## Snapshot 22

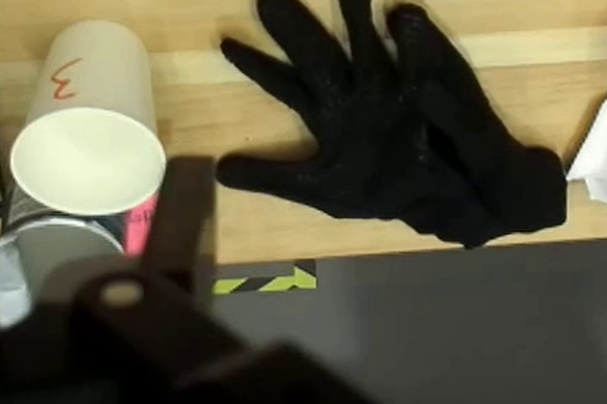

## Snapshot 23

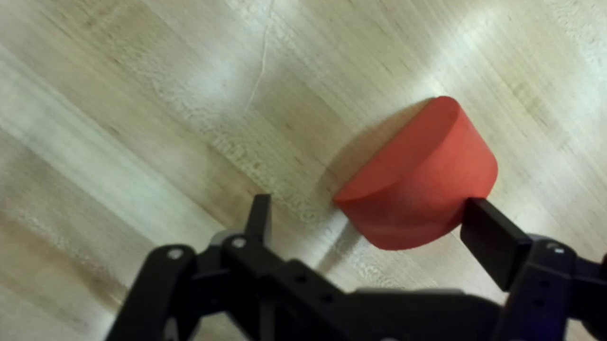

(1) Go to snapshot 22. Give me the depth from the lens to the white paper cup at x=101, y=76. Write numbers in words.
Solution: Fifty-two centimetres.
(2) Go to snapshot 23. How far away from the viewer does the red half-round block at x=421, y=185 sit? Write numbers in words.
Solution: Fifteen centimetres.
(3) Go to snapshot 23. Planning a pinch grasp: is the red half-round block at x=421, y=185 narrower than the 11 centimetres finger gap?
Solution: Yes.
